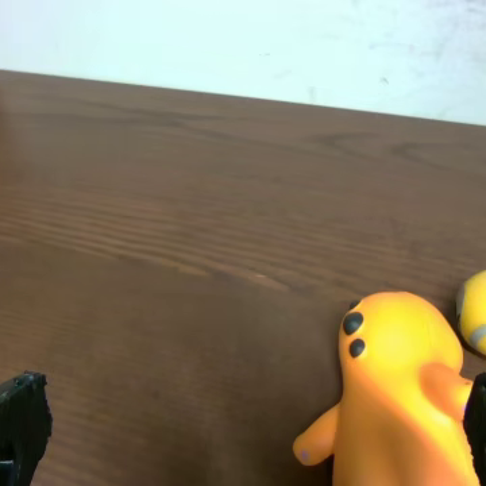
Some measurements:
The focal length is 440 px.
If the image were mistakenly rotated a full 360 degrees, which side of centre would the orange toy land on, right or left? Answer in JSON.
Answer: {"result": "right"}
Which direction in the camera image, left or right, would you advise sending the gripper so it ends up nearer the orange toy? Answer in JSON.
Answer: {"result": "right"}
